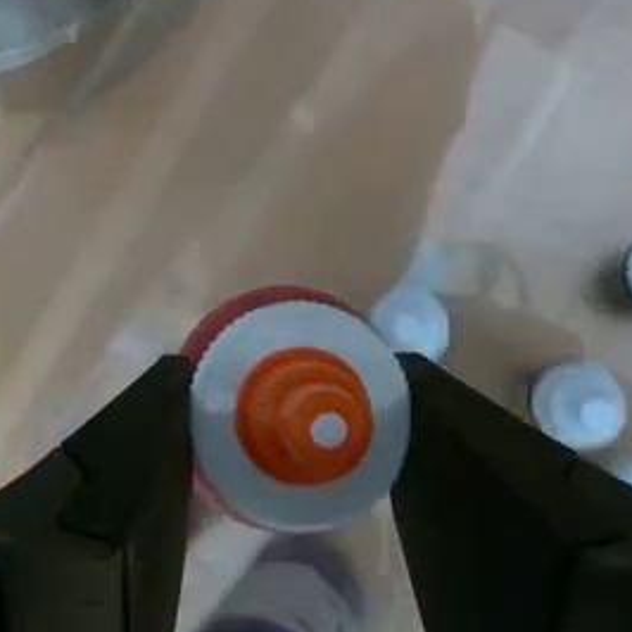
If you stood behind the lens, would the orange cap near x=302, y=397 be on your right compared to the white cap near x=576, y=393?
no
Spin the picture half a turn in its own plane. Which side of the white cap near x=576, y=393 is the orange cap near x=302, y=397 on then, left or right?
right
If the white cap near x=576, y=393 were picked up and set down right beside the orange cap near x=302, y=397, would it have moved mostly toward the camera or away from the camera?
toward the camera
